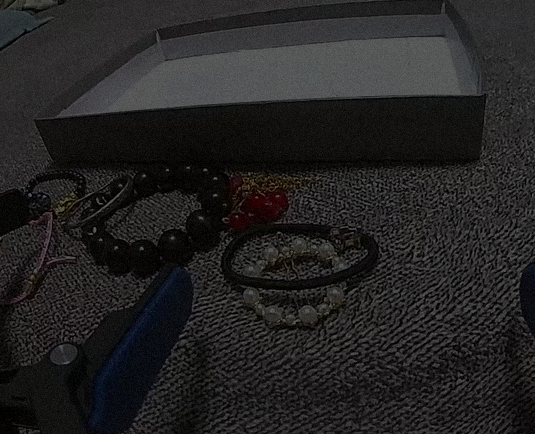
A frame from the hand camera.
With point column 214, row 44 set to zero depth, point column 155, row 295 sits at -27 centimetres.
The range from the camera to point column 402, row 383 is 12 centimetres.
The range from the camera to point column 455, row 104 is 17 centimetres.
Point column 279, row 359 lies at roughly 13 centimetres from the camera.
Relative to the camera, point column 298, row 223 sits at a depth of 17 centimetres.
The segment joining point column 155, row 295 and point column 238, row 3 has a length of 54 centimetres.
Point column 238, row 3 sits 53 centimetres from the camera.
